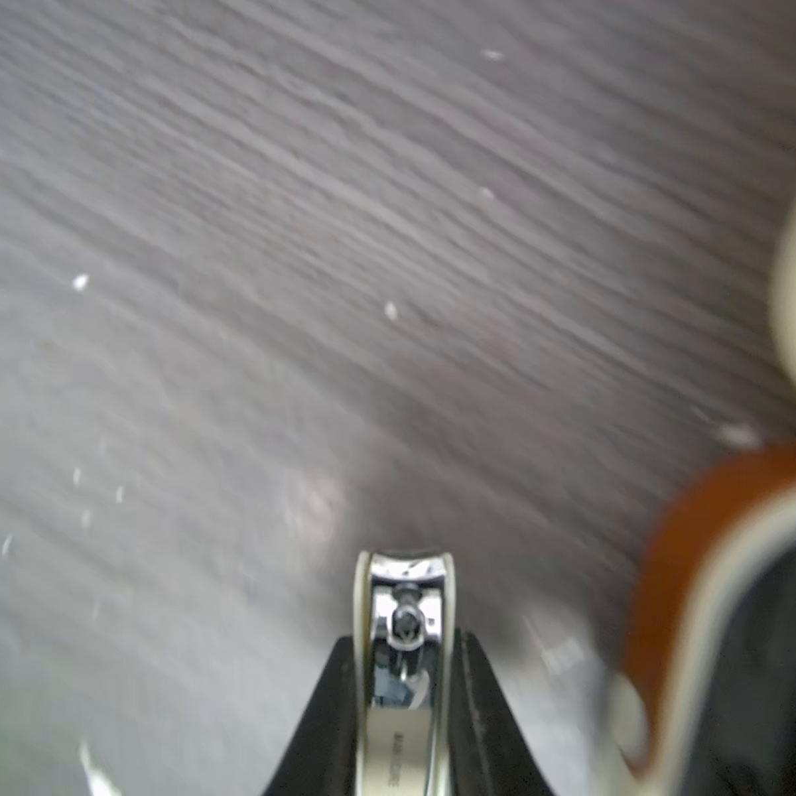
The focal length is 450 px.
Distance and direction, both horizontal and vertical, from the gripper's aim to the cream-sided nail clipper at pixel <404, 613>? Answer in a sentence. Getting the TCP in line with the cream-sided nail clipper at pixel <404, 613> takes 0.3 centimeters left and 2.4 centimeters up.
